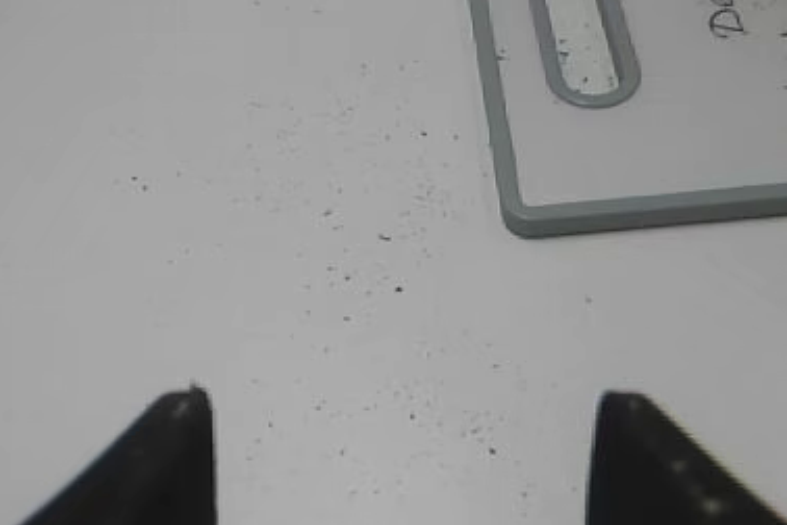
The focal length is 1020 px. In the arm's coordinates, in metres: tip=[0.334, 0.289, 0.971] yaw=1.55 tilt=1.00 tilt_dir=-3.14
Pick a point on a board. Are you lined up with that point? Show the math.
Board: at (513, 144)
Going straight down, the gripper lands: below the picture
Offset right in the picture ≈ 0.041 m
Offset up in the picture ≈ 0.226 m
Picture right, in the arm's axes = (cos(yaw), sin(yaw)) = (cos(1.55), sin(1.55)) = (0.021, 1.000)
Picture up, in the arm's axes = (-sin(yaw), cos(yaw)) = (-1.000, 0.021)
Move = offset right × picture right + offset up × picture up = 0.041 × (0.021, 1.000) + 0.226 × (-1.000, 0.021) = (-0.225, 0.046) m
New position = tip + move = (0.334, 0.289) + (-0.225, 0.046) = (0.109, 0.335) m
Length of the move = √((-0.225)² + 0.046²) = 0.230 m
Lined up (within 0.02 m)? 0.230 ≥ 0.02, so no
